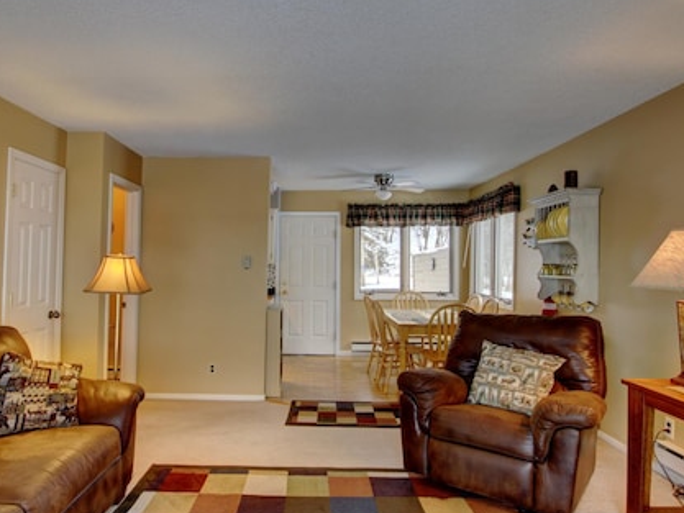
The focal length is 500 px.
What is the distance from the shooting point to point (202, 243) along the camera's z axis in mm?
4587

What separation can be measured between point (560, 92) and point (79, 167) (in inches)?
134

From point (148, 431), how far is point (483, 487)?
2323 millimetres

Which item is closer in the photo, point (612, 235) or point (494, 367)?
point (494, 367)

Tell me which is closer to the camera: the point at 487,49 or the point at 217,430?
the point at 487,49

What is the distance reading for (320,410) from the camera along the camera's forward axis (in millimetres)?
4287

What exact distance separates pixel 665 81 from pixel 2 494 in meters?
3.70

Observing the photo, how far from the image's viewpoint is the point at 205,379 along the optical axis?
15.0 ft

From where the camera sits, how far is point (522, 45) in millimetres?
2405

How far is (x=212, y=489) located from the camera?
270 centimetres

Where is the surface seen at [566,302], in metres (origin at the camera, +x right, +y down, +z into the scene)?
(1.72, 0.36, 4.04)

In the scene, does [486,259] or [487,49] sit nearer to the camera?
[487,49]

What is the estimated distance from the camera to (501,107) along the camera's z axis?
10.9ft

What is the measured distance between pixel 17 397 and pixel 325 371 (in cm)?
388

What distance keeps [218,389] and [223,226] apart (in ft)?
4.92

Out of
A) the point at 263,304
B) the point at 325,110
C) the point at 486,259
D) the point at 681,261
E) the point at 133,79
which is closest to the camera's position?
the point at 681,261

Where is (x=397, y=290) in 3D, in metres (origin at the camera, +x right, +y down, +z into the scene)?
(0.75, 0.48, 7.04)

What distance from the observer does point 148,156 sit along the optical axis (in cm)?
455

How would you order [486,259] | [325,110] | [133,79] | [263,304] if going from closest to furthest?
[133,79]
[325,110]
[263,304]
[486,259]

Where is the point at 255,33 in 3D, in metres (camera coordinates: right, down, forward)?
(-0.39, -0.99, 2.22)

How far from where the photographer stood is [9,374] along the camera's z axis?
7.88 feet

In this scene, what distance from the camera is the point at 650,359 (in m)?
3.24

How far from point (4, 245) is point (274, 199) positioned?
11.5 feet
